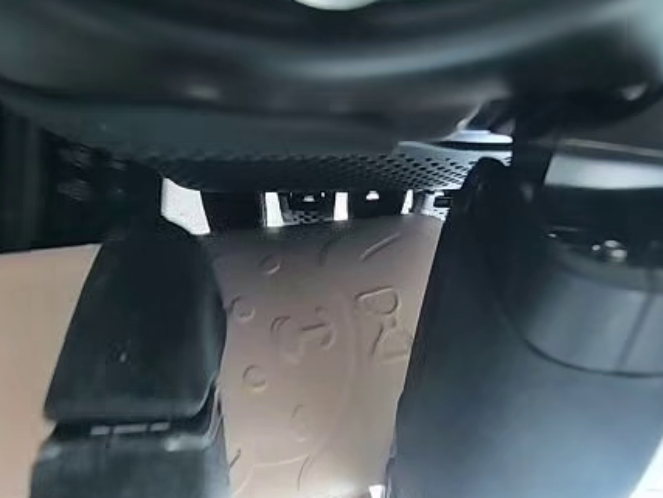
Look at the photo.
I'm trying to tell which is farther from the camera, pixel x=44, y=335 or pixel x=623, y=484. pixel x=44, y=335
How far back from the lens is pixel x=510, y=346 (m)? 0.067
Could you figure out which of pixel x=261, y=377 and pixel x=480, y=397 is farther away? pixel x=261, y=377
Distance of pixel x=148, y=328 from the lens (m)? 0.088
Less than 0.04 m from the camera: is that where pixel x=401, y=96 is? No.
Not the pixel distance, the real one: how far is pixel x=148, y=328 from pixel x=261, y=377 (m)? 0.027
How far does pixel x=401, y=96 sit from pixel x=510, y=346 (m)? 0.038
